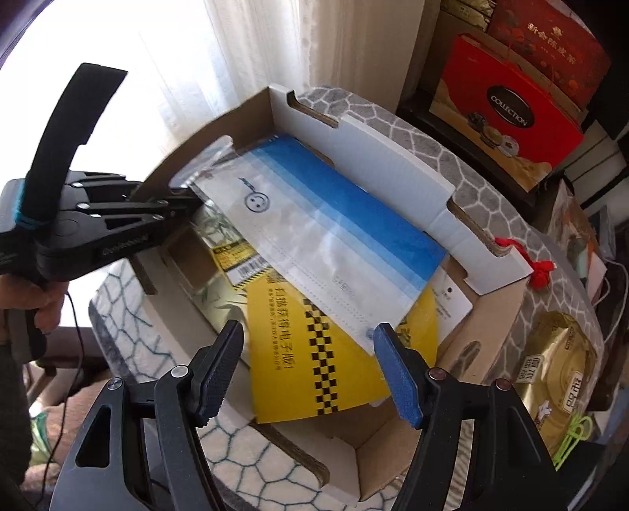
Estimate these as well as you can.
- The surface at [483, 206] — depth in millimeters? A rough figure will do. Leave out the unit.
= 182
- The surface at [430, 240] — depth in millimeters? A rough figure will do. Leave out the unit.
= 158
- The surface at [121, 156] — depth in millimeters? A rough figure will do. Leave out the unit.
= 292
- The surface at [444, 272] — depth in millimeters? A rough figure will do. Leave out the unit.
= 162
- The surface at [352, 403] — depth in millimeters? A rough figure will do. Leave out the unit.
= 129
- The surface at [274, 419] — depth in millimeters? A rough figure will do. Leave out the unit.
= 123
